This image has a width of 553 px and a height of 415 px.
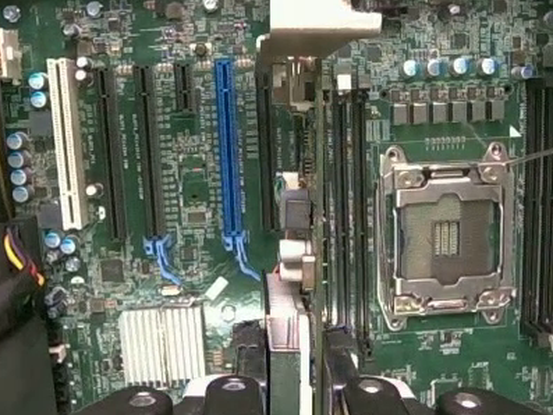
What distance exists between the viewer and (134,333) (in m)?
0.295

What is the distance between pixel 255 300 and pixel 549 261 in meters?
0.165

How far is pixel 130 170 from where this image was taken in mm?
285

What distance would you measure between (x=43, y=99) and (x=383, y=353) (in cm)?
22.8

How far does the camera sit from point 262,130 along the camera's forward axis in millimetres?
281

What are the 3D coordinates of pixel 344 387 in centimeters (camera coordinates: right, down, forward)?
(1.4, 3.8, 11.7)

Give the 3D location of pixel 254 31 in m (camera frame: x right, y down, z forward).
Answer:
(-0.012, -0.090, 0.278)

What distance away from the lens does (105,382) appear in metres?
0.305

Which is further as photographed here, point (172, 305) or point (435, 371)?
point (435, 371)

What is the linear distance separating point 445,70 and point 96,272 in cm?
21.4

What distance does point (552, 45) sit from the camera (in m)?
0.289

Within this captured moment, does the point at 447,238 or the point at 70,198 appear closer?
the point at 70,198

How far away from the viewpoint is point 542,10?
286 millimetres

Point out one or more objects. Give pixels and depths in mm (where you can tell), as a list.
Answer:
- gpu (291, 206)
- empty processor socket (442, 236): 302 mm
- small silver heatsink (160, 343): 298 mm

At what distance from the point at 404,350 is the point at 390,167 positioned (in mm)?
105

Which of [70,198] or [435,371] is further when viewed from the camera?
[435,371]

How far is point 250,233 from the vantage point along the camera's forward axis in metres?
0.297

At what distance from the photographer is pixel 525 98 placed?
294 millimetres
